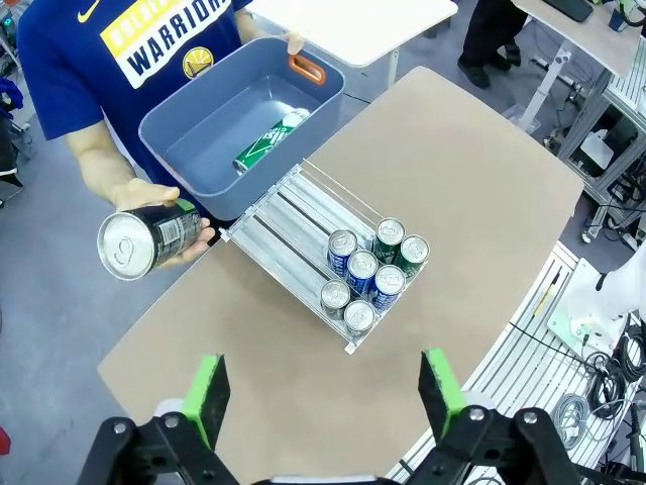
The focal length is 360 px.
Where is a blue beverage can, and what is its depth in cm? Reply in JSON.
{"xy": [361, 263], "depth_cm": 61.0}
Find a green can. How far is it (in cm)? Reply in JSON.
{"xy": [411, 258], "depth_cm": 61.1}
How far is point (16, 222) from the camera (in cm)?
184.6
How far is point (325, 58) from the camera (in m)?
2.147
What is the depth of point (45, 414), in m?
1.394
